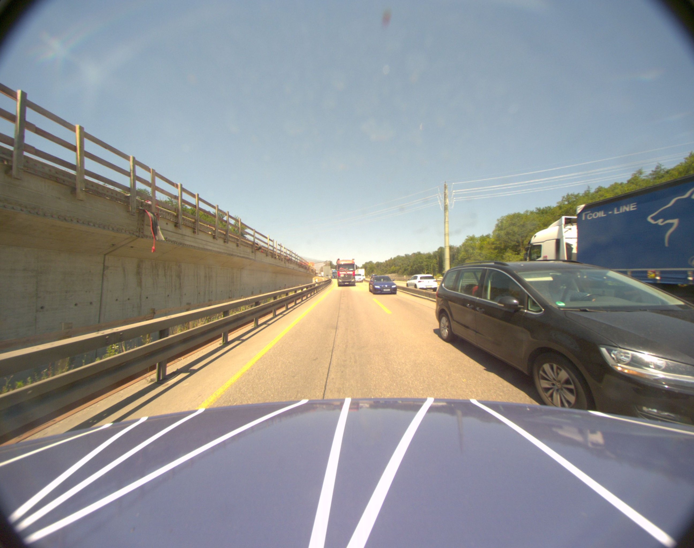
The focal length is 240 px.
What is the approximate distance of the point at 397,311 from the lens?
35.9 feet

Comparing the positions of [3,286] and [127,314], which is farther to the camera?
[127,314]

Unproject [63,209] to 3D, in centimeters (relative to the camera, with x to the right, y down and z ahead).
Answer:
(-647, -152, 553)

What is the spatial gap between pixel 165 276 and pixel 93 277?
294cm

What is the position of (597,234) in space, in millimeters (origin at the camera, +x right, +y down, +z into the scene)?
(9421, -1607, 9215)

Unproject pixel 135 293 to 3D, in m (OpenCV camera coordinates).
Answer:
(-7.57, 0.60, 8.68)

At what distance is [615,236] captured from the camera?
8.09 metres

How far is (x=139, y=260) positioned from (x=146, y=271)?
2.24 feet

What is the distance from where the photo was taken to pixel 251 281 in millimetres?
19669

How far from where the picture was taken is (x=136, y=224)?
745 cm

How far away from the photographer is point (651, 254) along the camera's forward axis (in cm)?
708

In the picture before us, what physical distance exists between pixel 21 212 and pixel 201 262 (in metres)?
7.27

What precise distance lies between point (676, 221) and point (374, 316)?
8.90 meters

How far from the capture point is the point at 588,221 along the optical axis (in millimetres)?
9094

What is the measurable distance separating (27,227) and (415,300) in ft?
47.8

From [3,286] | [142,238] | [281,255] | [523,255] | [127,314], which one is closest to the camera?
[3,286]

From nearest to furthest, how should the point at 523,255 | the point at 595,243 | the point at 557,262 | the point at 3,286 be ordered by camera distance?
the point at 3,286 < the point at 595,243 < the point at 557,262 < the point at 523,255

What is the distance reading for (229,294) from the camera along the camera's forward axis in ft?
51.6

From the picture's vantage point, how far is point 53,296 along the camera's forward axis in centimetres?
621

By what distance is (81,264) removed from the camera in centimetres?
687

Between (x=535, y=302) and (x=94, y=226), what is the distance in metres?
10.2

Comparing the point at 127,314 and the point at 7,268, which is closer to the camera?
the point at 7,268

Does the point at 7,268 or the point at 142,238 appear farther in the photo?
the point at 142,238
